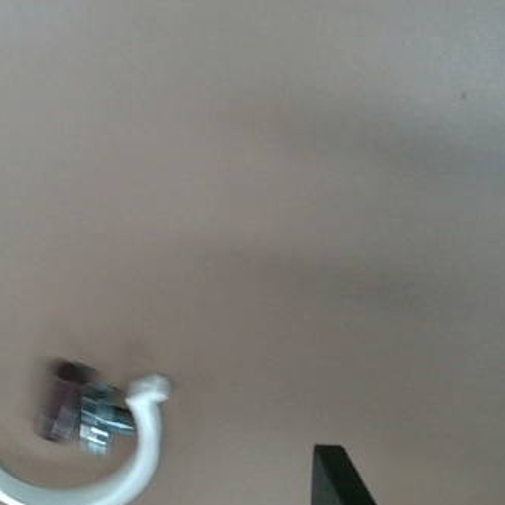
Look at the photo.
Relative to the claw's center line in the wrist camera, how far up or down is the white curved strip @ 95,499 (cm)? -> Just 18.2 centimeters down.
For the next grasp on the white curved strip @ 95,499, shift left or shift right? -> Looks like left.
How much reach is still needed along the approach axis to get level with the white curved strip @ 95,499 (cm)? -> 33.5 centimeters ahead.
